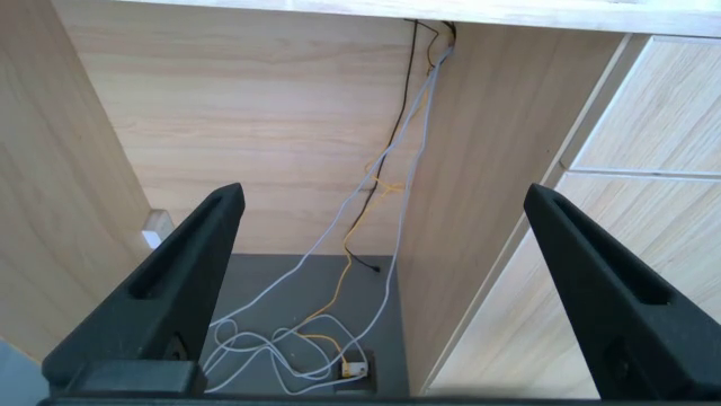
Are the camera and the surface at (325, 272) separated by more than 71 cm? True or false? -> True.
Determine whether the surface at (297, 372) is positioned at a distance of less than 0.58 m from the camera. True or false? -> False.
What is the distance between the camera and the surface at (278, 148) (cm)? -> 92.9 cm.
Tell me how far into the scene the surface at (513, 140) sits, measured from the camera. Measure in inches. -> 18.7 in.
